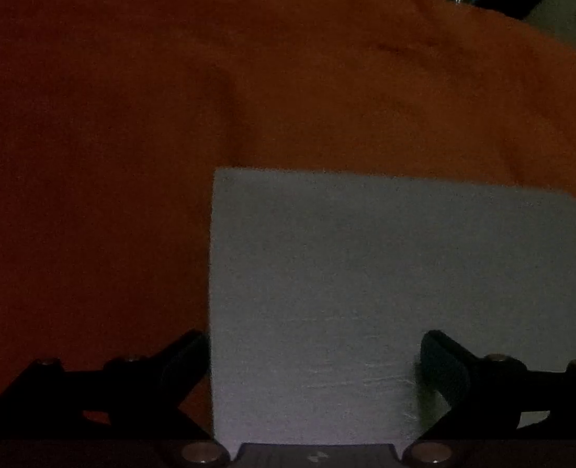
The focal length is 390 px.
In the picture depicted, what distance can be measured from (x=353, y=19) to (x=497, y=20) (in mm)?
357

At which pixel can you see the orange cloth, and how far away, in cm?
[111,91], 31.9 cm

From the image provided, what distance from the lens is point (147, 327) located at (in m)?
0.25

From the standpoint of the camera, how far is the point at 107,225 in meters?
0.27

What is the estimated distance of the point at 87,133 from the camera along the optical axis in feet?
0.97

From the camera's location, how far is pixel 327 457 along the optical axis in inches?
2.36

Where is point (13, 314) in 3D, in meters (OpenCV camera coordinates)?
(-0.196, 0.053, 0.224)

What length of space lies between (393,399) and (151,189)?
0.781ft

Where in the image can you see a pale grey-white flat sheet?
[373,291]

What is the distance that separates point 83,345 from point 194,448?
213 mm

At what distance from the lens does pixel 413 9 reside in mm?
514

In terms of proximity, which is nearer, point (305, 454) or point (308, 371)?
point (305, 454)

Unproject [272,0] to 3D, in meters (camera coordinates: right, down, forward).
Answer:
(-0.026, -0.295, 0.434)

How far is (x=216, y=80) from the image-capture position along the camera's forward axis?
1.163 feet

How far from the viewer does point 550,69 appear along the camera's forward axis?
58.4 centimetres

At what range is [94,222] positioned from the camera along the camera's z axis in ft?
0.88

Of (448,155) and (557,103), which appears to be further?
(557,103)

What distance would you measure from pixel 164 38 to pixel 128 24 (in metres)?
0.05

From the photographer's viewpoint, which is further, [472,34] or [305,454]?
[472,34]
